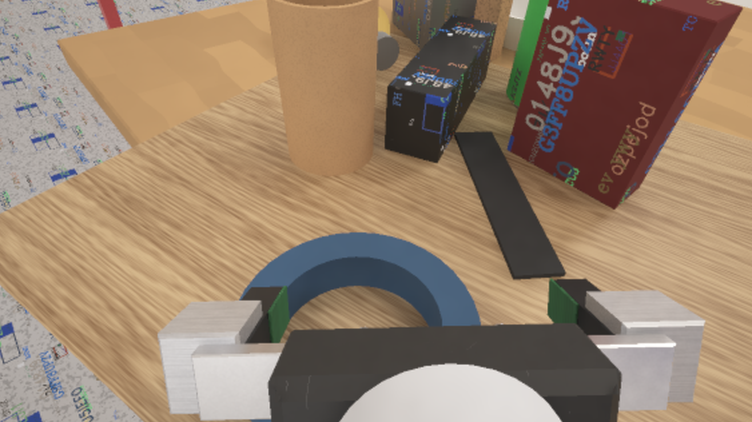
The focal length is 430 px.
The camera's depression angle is 43°.
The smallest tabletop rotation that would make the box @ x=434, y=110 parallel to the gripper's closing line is 67°.
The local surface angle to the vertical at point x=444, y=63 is 90°.
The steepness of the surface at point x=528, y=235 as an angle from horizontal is 0°.
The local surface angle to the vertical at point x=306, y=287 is 0°.
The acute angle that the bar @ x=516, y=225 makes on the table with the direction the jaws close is 84°.
